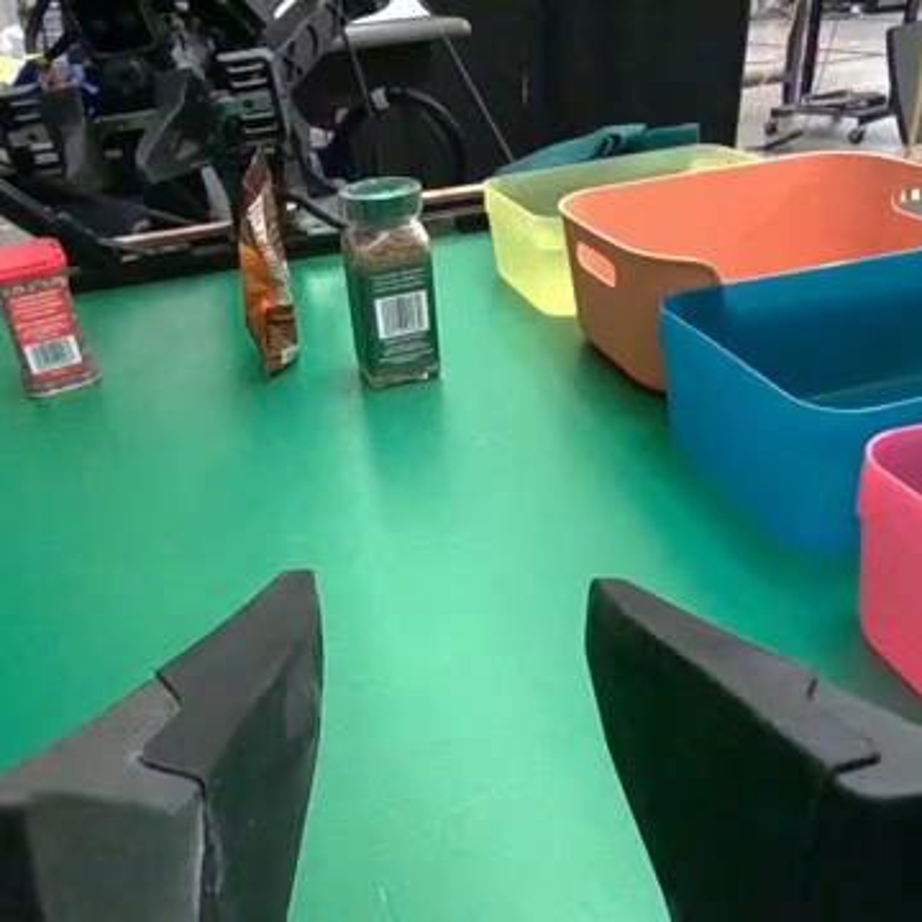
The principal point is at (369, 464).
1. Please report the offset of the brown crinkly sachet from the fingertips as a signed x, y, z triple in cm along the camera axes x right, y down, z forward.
(-7.7, -13.3, 36.3)
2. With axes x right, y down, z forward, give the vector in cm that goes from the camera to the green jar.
(0.2, -11.9, 43.3)
